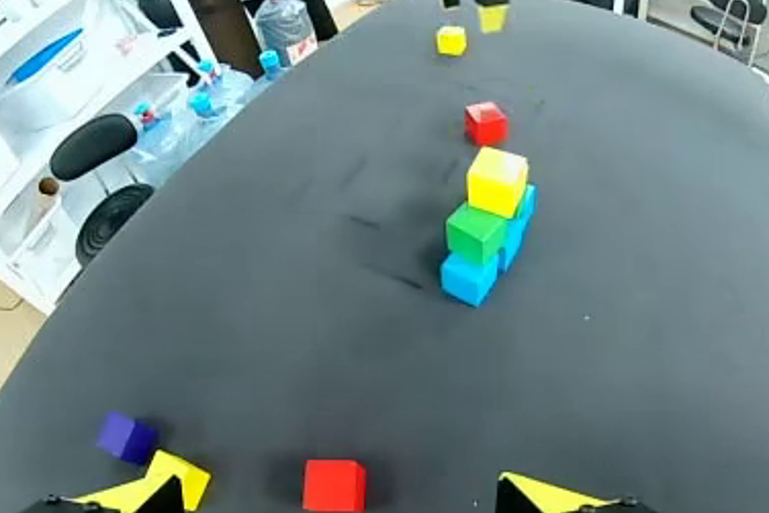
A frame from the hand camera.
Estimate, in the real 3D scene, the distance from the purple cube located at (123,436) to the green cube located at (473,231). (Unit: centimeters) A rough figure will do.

28cm.

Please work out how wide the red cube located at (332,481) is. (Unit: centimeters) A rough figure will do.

3cm.

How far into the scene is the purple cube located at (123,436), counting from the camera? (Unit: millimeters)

279mm.

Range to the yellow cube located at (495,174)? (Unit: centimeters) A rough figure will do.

24cm.

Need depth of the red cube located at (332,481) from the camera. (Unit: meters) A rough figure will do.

0.23m.

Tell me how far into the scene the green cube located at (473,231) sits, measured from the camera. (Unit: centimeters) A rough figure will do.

26cm.

